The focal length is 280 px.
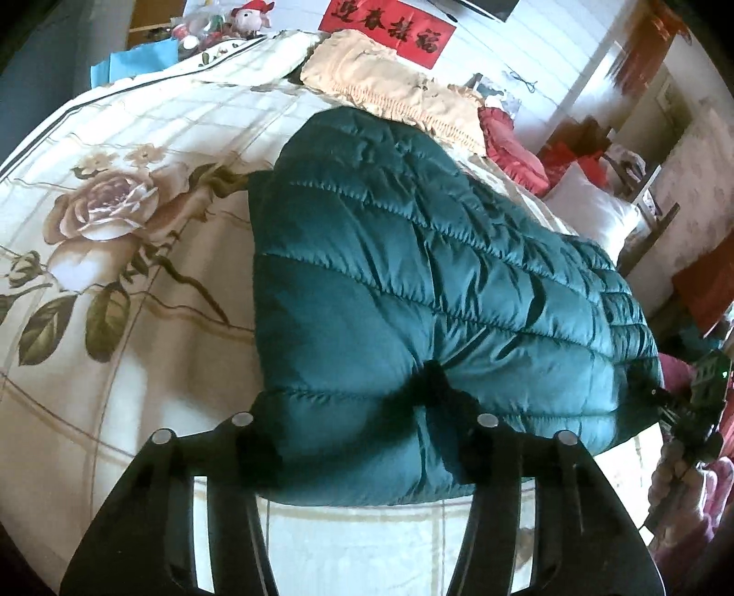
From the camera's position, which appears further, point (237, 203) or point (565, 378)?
point (237, 203)

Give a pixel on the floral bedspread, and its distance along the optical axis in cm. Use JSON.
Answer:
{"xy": [137, 220], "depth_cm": 17.7}

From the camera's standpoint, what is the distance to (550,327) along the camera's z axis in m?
0.147

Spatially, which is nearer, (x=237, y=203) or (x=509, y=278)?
(x=509, y=278)

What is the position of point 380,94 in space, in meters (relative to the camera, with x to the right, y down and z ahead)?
(0.053, -0.620, 0.690)

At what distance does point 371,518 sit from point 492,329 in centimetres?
12.2

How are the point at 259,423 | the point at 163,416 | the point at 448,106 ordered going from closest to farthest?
1. the point at 259,423
2. the point at 163,416
3. the point at 448,106

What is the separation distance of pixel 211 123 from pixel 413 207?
1.150 feet

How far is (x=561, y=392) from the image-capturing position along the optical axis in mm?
138

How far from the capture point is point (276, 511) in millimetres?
107

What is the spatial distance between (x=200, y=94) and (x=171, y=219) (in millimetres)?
378

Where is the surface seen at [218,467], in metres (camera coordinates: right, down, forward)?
(-0.037, 0.043, 0.056)

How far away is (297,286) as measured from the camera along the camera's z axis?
4.33 inches

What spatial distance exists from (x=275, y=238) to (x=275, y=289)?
0.075 feet

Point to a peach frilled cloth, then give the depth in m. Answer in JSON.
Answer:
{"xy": [390, 82], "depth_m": 0.689}

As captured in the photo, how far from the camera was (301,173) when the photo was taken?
0.133 meters

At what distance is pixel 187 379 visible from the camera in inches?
5.27

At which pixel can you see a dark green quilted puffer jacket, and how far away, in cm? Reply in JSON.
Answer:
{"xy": [413, 274], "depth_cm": 12.7}

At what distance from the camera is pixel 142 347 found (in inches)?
5.15

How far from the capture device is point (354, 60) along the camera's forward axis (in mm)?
648
